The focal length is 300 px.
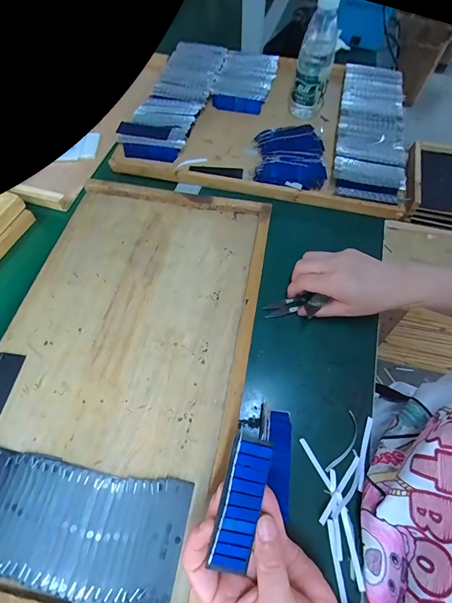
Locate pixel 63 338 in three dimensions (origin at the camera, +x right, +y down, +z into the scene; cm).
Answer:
(-20.2, 4.6, 37.4)

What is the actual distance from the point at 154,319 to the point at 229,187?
0.25 metres

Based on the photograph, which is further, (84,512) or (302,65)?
(302,65)

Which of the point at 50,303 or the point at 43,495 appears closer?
the point at 43,495

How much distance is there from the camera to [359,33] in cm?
67.7

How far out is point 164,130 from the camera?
51.7 cm

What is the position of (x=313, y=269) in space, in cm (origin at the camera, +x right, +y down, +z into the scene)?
(10.6, -3.9, 36.2)

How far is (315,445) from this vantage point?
0.32 meters

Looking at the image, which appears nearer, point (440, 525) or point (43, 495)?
point (440, 525)

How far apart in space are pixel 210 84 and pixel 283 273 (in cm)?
45.0

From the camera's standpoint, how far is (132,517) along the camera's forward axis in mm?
285

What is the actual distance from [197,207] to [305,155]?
0.642 ft

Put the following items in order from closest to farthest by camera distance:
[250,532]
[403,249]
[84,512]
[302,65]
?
[250,532] < [84,512] < [302,65] < [403,249]

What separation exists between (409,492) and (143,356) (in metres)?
0.29

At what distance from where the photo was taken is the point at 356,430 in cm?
32.6

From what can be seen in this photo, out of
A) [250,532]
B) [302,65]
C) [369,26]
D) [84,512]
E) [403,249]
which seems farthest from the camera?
[403,249]

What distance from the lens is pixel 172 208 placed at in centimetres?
46.9

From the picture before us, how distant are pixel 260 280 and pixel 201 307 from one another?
0.09 m

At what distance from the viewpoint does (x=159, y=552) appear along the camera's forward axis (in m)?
0.27

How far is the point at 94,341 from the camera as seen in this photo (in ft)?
1.22

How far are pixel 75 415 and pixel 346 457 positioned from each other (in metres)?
0.30

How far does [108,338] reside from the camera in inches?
14.78

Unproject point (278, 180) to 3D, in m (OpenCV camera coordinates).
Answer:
(0.084, -0.193, 0.477)
